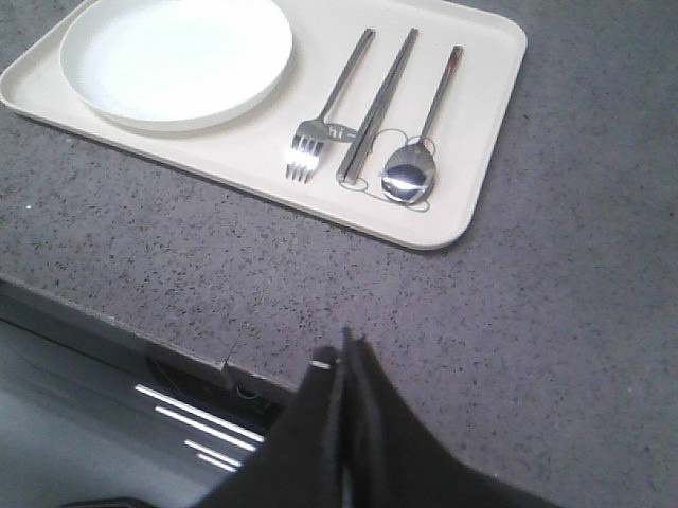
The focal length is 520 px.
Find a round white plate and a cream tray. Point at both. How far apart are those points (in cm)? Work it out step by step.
Round white plate: pixel (177, 59), depth ≈ 44.1 cm
Cream tray: pixel (482, 127), depth ≈ 41.1 cm
Difference across the image ≈ 25.6 cm
Depth difference = 44.1 − 41.1 = 3.0 cm
Total distance = √(difference across the image² + depth difference²) = √(25.6² + 3.0²) = 25.8 cm
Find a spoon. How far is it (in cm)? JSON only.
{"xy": [415, 161], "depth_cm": 37.5}
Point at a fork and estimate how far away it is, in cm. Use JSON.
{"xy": [323, 115], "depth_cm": 40.9}
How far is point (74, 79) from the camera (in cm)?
41.3
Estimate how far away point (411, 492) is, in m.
0.063
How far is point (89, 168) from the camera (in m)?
0.381
